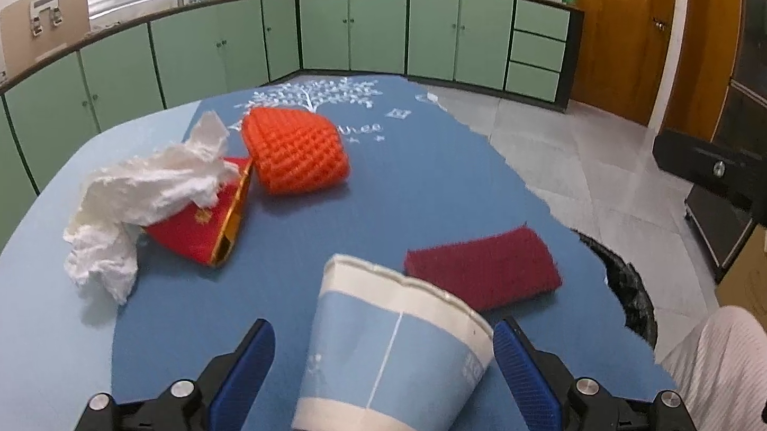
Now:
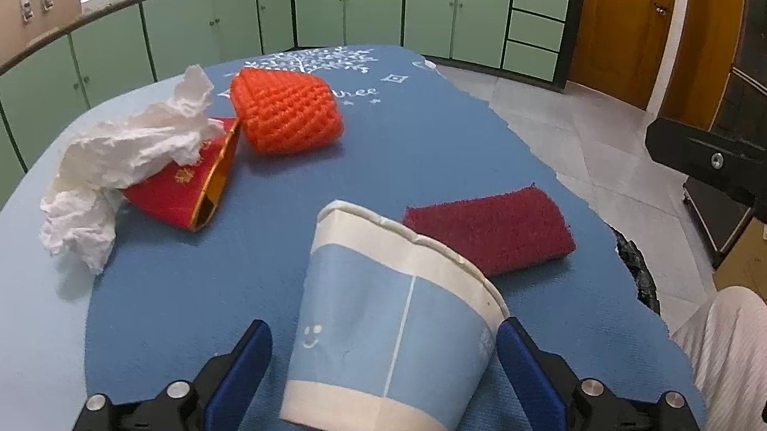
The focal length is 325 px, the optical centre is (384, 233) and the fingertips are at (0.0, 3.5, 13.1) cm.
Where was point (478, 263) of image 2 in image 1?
[468, 298]
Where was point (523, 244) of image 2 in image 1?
[513, 281]
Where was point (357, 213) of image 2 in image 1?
[353, 264]
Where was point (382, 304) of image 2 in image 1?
[372, 337]
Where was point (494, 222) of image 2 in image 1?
[486, 261]
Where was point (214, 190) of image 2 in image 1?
[231, 228]
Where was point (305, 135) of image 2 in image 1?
[315, 177]
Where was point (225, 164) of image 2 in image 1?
[240, 205]
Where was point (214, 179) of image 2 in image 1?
[231, 219]
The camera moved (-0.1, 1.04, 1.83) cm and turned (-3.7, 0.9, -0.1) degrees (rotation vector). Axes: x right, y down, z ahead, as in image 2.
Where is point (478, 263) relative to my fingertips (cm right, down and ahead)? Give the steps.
In image 1: (468, 298)
Lens distortion: too large to triangulate
Depth by eye: about 13.7 cm
Right of the camera = (x - centre x) * depth / focal length = (478 - 384) * 13.7 / 325 = 4.0 cm
Down from the camera = (y - centre y) * depth / focal length = (263 - 233) * 13.7 / 325 = 1.3 cm
From the fingertips = (right, down, depth) - fingertips = (4.0, 1.3, 13.7) - (0.0, 3.5, 13.1) = (4.0, -2.2, 0.6) cm
Would the fingertips close on that exact spot? no
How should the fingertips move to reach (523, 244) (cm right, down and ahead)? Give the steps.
In image 1: (513, 281)
Lens distortion: small
Corrected for the turn = (513, 281) rotated by (3.7, -0.9, 0.1) degrees = (506, 260)
Shift in x = 506 - 523 = -17 px
Pixels from centre = 506 - 384 = 122 px
Depth = (focal length * move right - pixels from centre * move ahead) / shift = (325 * (-0.1) - 122 * 1.83) / (-17) = (-32.5 - 223.26) / (-17) = -255.76 / (-17) = 15.0 cm
Right of the camera: about 6.9 cm
Down from the camera: about 0.6 cm
From the fingertips = (right, down, depth) - fingertips = (6.9, 0.6, 15.0) - (0.0, 3.5, 13.1) = (6.9, -2.9, 1.9) cm
Would the fingertips close on that exact spot? no
